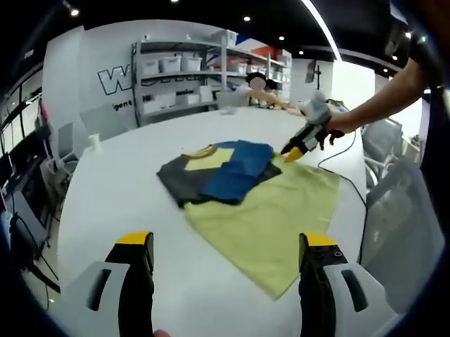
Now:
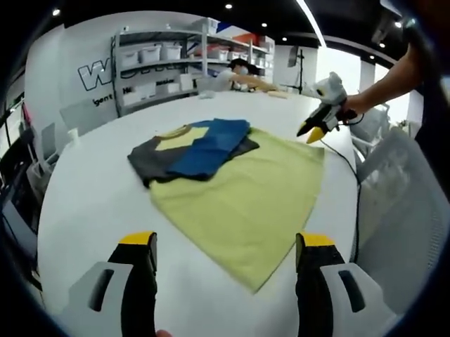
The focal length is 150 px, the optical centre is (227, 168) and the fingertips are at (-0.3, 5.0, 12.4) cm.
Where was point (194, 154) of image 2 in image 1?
[223, 178]
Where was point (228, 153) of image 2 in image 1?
[255, 179]
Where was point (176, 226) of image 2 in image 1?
[212, 245]
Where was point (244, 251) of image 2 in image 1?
[269, 267]
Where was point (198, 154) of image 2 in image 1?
[227, 177]
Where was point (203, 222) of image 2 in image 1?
[235, 242]
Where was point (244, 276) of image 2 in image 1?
[268, 286]
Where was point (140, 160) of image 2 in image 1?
[171, 179]
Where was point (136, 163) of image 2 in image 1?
[168, 182]
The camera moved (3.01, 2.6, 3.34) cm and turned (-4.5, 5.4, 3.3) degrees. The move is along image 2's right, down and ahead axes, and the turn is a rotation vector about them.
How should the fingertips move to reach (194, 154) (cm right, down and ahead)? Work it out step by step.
Same point in image 1: (223, 178)
Lens distortion: too large to triangulate
Depth ≈ 31.3 cm
Right of the camera ≈ -7.1 cm
Down from the camera ≈ -2.9 cm
From the fingertips = (right, down, depth) - fingertips = (-7.1, -2.9, 31.3) - (-0.3, 5.0, 12.4) = (-6.8, -7.9, 18.9) cm
Between the fingers? no
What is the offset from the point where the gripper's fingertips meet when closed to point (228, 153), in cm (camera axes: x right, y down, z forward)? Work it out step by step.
Same point in image 1: (255, 179)
Lens distortion: small
With the camera's turn undone = (255, 179) rotated by (4.5, -5.4, -3.3) degrees = (241, 166)
Shift in x = 241 - 228 = 13 px
Pixels from centre = 241 - 227 = 14 px
Depth = (focal length * move right - pixels from centre * move ahead) / shift = (150 * 3.01 - 14 * 3.34) / 13 = (451.5 - 46.76) / 13 = 404.74 / 13 = 31.1 cm
Right of the camera = (x - centre x) * depth / focal length = (228 - 227) * 31.1 / 150 = 0.2 cm
Down from the camera = (y - centre y) * depth / focal length = (153 - 168) * 31.1 / 150 = -3.1 cm
From the fingertips = (right, down, depth) - fingertips = (0.2, -3.1, 31.1) - (-0.3, 5.0, 12.4) = (0.5, -8.1, 18.7) cm
Between the fingers? no
